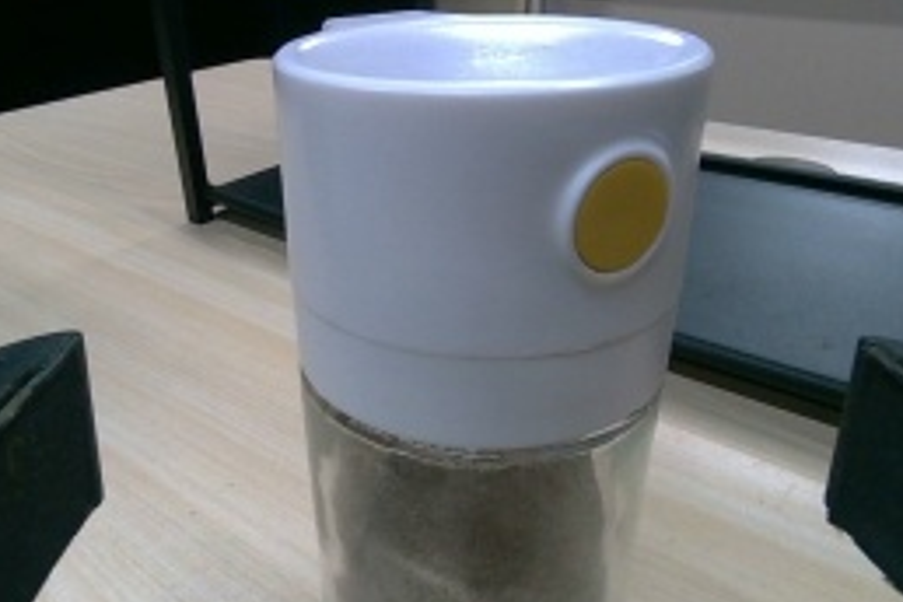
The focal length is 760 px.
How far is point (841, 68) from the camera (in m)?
1.42
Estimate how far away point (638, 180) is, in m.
0.10
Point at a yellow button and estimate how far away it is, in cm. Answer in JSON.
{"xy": [621, 211], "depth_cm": 9.7}
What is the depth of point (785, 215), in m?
0.38
